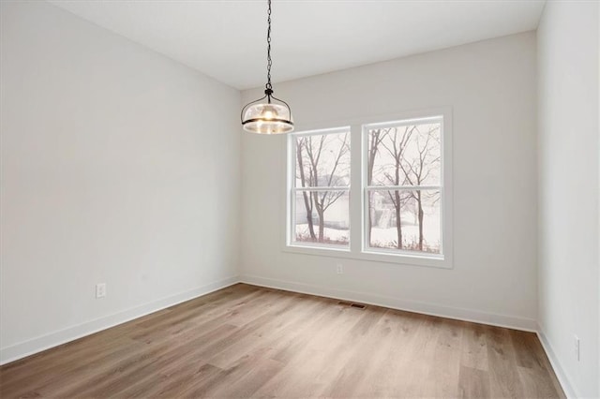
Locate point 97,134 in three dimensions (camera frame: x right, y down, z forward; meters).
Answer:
(-1.94, -0.62, 3.08)

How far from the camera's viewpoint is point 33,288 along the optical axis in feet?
8.63

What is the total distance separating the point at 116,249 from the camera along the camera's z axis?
3.24 meters

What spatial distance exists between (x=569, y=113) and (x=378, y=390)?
7.18 ft

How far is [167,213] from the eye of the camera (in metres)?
3.79

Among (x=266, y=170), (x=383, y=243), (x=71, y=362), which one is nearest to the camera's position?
(x=71, y=362)

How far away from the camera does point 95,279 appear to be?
3.06m

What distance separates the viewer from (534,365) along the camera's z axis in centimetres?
243

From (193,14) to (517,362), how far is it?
3976mm

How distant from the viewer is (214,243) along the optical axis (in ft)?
14.6

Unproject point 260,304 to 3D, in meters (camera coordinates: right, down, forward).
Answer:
(-0.48, 1.26, 3.86)

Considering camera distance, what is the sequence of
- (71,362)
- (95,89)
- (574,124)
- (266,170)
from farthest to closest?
(266,170), (95,89), (71,362), (574,124)

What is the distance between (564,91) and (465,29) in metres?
1.32

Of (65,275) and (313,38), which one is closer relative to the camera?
(65,275)

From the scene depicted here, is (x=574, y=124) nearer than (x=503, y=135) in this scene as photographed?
Yes

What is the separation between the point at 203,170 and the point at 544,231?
378cm

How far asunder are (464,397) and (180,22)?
379cm

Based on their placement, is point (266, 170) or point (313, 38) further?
point (266, 170)

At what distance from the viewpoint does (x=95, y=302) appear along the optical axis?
3.06m

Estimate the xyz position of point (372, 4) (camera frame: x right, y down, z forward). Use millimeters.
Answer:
(621, -1671, 2756)

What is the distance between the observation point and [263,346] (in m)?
2.78

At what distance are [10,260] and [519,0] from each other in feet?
15.1

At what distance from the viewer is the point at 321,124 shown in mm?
4262
